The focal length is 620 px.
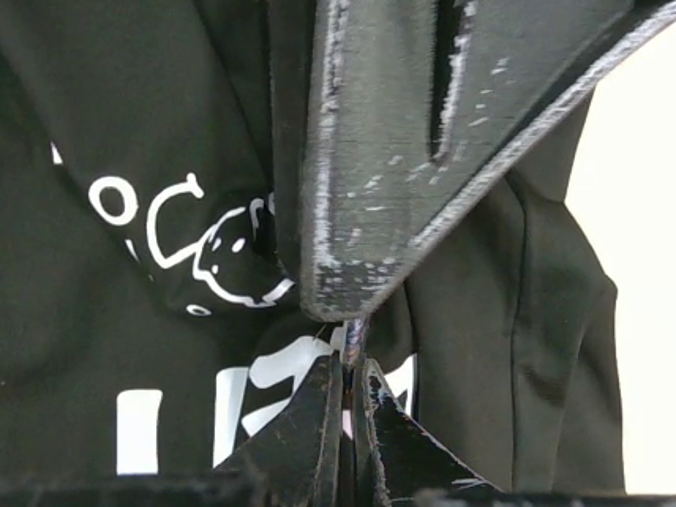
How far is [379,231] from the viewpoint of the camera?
110 mm

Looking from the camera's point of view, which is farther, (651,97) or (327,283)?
(651,97)

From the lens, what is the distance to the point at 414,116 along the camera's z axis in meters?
0.105

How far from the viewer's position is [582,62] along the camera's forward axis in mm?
101

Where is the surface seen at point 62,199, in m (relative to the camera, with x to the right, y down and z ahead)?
(-0.072, -0.014, 0.164)

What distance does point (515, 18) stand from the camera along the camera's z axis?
97 millimetres

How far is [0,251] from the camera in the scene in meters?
0.159

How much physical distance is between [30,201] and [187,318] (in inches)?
1.98

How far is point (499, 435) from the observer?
19.8 cm

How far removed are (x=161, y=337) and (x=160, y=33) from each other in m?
0.082

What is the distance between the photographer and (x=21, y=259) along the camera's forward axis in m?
0.161

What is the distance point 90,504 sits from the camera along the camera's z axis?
0.032 metres

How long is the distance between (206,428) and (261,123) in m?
0.090

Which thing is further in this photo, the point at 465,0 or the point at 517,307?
the point at 517,307

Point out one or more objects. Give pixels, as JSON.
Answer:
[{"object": "brooch", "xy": [353, 340]}]

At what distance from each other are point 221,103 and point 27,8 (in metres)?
0.051

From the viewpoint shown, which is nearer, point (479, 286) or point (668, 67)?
point (479, 286)

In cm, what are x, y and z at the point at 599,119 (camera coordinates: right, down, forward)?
(9.3, -4.8, 22.2)
